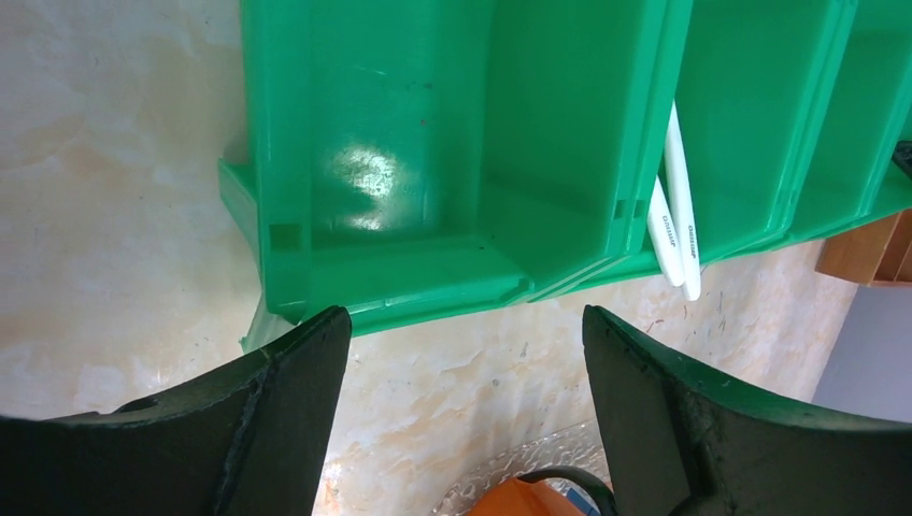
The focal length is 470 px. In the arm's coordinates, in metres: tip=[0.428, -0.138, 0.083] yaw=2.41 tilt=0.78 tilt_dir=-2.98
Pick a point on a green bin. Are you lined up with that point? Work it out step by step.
Green bin: pixel (378, 269)
Where the gripper would land if lowered straight down: (425, 293)
Gap right in the picture ≈ -0.010 m
Gap up in the picture ≈ 0.006 m
Picture right, in the arm's axes = (cos(yaw), sin(yaw)) = (cos(2.41), sin(2.41)) = (-0.744, 0.668)
Picture up, in the arm's axes = (-sin(yaw), cos(yaw)) = (-0.668, -0.744)
Move = gap right * picture right + gap up * picture up = -0.010 * (-0.744, 0.668) + 0.006 * (-0.668, -0.744) = (0.003, -0.011) m
Target = tip + move = (0.428, -0.138) + (0.003, -0.011) = (0.431, -0.149) m
Distance to move = sqrt(0.003^2 + (-0.011)^2) = 0.011 m
Lined up (within 0.02 m)? 0.011 < 0.02, so yes
